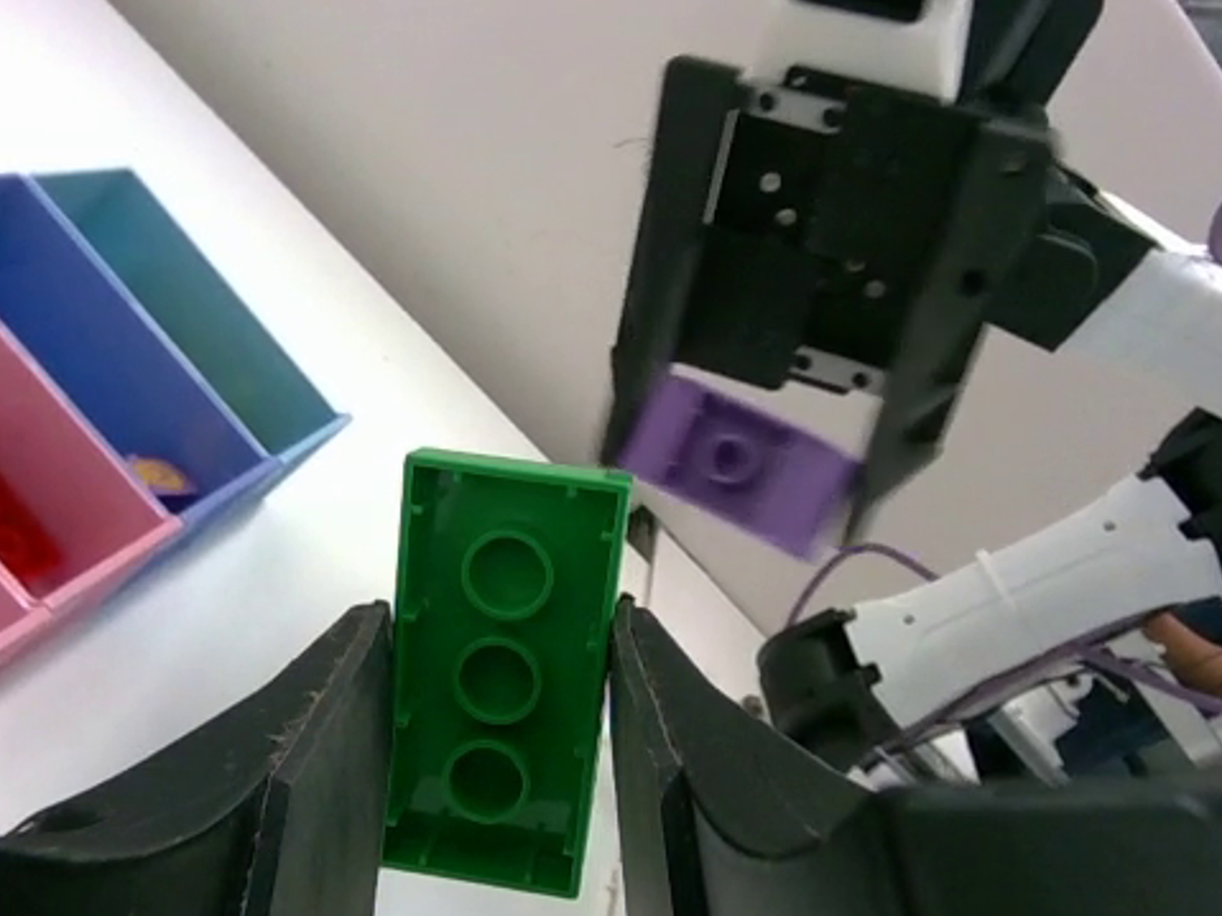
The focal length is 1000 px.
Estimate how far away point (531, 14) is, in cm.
74.2
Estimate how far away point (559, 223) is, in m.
0.812
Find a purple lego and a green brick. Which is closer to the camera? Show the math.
Purple lego: pixel (707, 447), depth ~ 27.9 cm
Green brick: pixel (511, 544), depth ~ 14.0 cm
Compare the depths: 14.0 < 27.9
Answer: green brick
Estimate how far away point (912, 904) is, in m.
0.038
